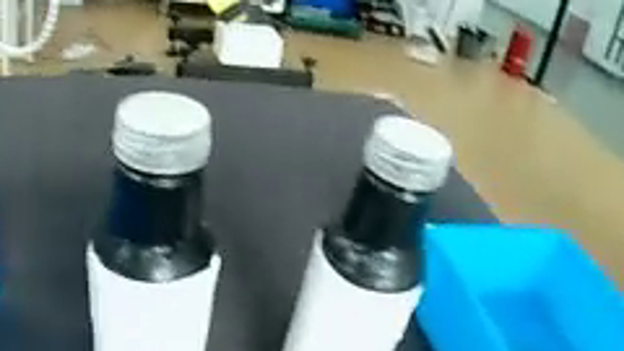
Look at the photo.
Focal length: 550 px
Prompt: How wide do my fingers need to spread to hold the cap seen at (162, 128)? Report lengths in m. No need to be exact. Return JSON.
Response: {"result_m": 0.04}

